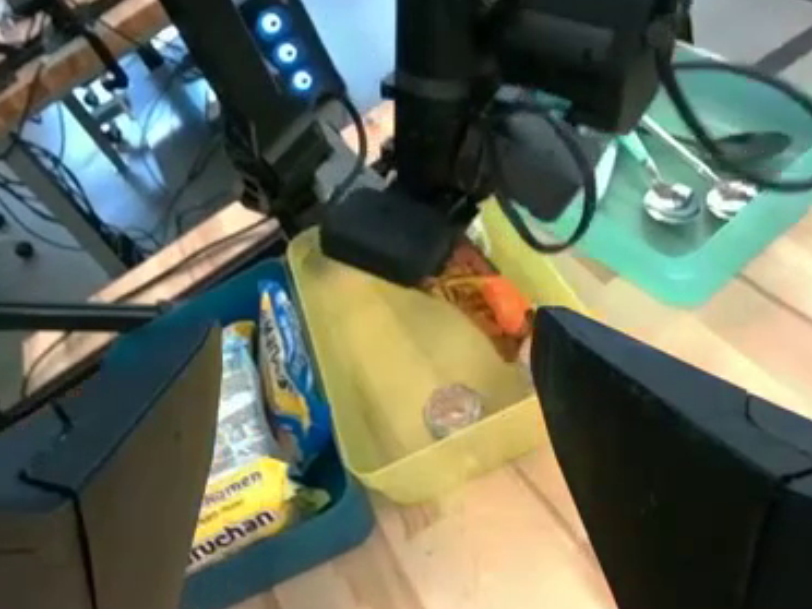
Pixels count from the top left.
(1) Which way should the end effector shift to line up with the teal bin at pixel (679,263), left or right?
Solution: right
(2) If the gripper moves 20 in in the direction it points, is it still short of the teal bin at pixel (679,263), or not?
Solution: no
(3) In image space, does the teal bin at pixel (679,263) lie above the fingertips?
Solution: yes
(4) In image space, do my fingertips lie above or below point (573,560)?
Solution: above
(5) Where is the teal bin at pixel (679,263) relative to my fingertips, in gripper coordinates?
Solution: right 9.0 in, down 5.3 in and forward 13.4 in
